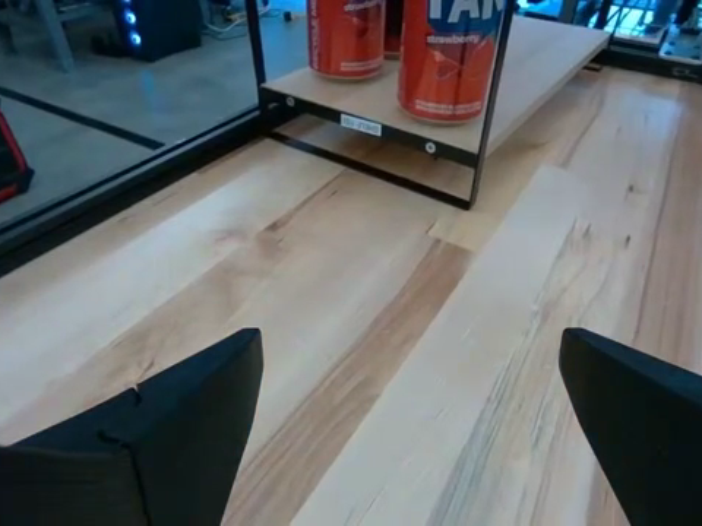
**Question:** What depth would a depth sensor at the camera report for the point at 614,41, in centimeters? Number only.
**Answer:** 64

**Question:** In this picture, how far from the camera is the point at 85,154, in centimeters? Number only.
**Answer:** 195

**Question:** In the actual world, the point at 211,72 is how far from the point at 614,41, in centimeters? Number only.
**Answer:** 253

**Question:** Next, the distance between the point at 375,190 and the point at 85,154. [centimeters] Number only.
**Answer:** 196

